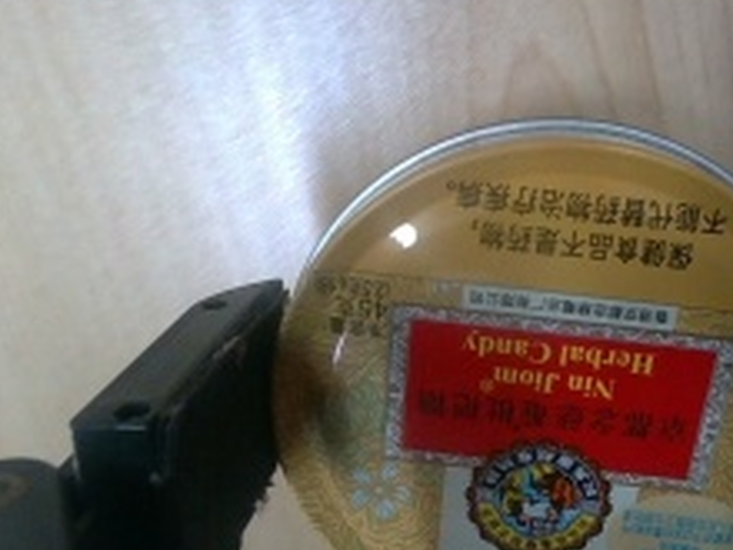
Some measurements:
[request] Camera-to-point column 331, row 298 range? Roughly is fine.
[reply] around 0.08 m
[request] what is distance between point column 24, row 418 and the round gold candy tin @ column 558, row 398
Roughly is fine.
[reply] around 0.11 m
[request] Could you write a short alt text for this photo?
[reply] A black gripper part next to a round, gold Nin Jiom Herbal Candy tin on a light wooden surface.
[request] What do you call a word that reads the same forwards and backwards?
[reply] A palindrome
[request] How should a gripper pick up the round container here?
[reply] Grip it gently by its rim.
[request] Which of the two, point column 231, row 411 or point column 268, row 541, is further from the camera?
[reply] point column 268, row 541
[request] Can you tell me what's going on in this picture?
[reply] A round gold tin with a red label lies upside down to the camera on a pale wood-grain surface, with a black gripper part beside it.
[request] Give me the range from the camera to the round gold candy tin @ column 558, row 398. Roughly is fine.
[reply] around 0.08 m
